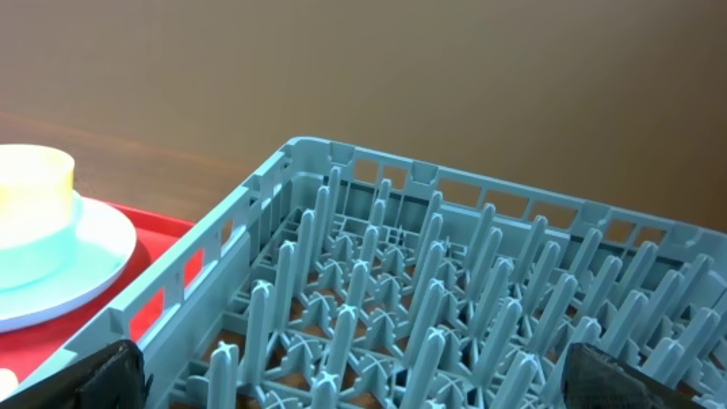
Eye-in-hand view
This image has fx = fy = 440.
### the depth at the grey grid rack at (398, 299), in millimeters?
about 384 millimeters

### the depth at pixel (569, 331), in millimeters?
about 378 millimeters

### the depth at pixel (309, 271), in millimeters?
about 394 millimeters

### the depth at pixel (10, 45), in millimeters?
about 617 millimeters

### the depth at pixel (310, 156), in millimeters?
about 488 millimeters

